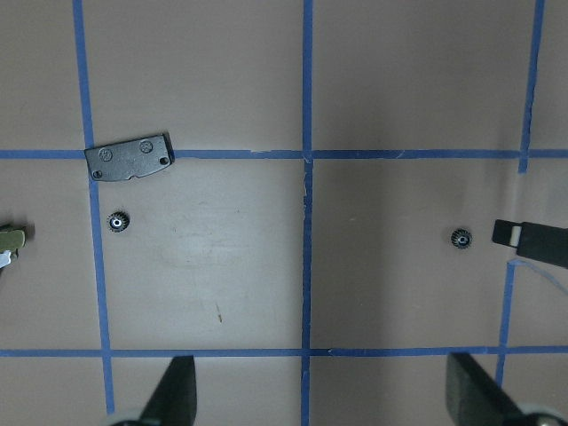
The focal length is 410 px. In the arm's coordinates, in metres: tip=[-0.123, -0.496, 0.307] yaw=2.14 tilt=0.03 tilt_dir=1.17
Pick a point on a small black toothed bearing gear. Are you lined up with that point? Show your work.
Small black toothed bearing gear: at (119, 221)
Spot straight below the gripper: (294, 226)
Gap right in the image ≈ -0.195 m
Gap up in the image ≈ 0.011 m
Image right, in the arm's axes = (cos(yaw), sin(yaw)) = (cos(2.14), sin(2.14)) = (-0.539, 0.842)
Image up, in the arm's axes = (-sin(yaw), cos(yaw)) = (-0.842, -0.539)
Move = gap right × image right + gap up × image up = -0.195 × (-0.539, 0.842) + 0.011 × (-0.842, -0.539) = (0.096, -0.170) m
New position = tip + move = (-0.123, -0.496) + (0.096, -0.170) = (-0.027, -0.666) m
Distance to move = √(0.096² + (-0.170)²) = 0.195 m
Lined up (within 0.02 m)? 0.195 ≥ 0.02, so no
